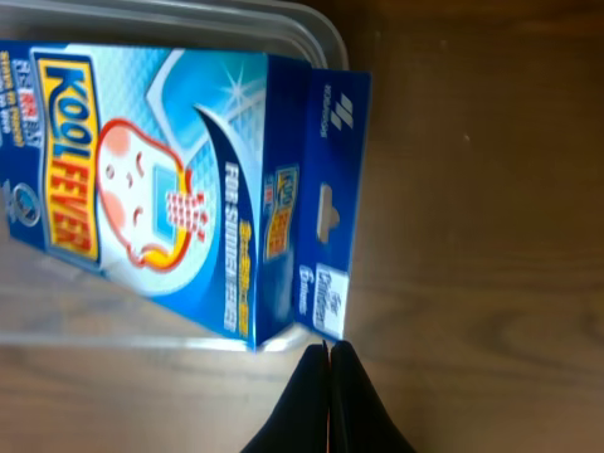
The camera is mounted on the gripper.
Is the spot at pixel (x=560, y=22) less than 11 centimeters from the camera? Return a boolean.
False

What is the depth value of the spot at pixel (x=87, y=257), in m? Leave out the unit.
0.197

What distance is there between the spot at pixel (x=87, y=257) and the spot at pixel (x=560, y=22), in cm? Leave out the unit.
28.1

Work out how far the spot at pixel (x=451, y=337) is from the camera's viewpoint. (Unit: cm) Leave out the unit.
29.0

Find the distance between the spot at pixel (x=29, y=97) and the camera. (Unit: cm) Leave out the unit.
18.6

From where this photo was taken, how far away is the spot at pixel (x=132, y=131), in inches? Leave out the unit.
6.2

